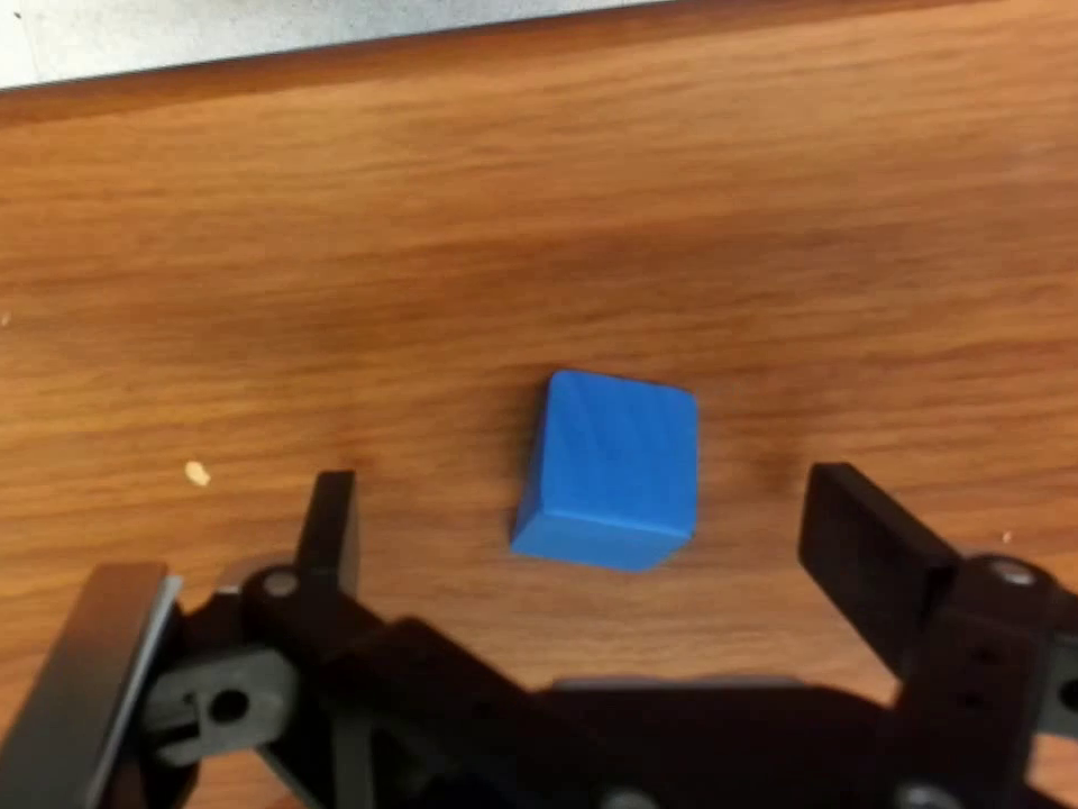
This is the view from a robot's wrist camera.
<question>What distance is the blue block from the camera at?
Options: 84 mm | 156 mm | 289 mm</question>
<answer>156 mm</answer>
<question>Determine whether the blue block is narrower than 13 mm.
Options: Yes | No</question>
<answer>No</answer>
